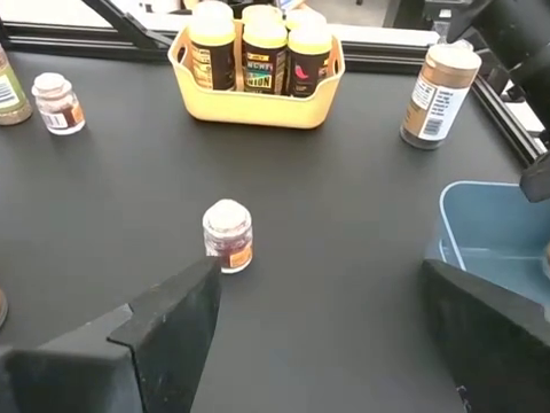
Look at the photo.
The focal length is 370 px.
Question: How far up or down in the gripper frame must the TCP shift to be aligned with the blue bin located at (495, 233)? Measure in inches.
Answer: 3.5 down

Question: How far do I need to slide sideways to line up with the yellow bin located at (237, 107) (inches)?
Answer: 2.9 left

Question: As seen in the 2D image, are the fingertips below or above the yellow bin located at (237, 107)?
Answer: below

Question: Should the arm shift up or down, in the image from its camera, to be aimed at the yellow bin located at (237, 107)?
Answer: up

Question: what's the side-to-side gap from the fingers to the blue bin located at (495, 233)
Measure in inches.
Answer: 7.2 right

